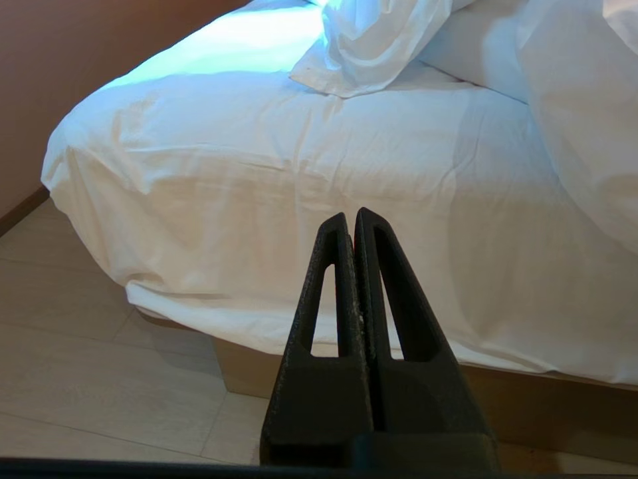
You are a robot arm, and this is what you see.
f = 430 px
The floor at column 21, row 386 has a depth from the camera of 87.8 centimetres.
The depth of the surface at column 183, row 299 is 59.7 centimetres.
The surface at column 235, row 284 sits 57.4 centimetres from the camera.
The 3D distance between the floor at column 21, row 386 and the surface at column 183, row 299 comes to 55.3 centimetres.
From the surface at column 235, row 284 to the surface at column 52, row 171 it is 27.6 centimetres.
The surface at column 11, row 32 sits 126.5 centimetres from the camera.
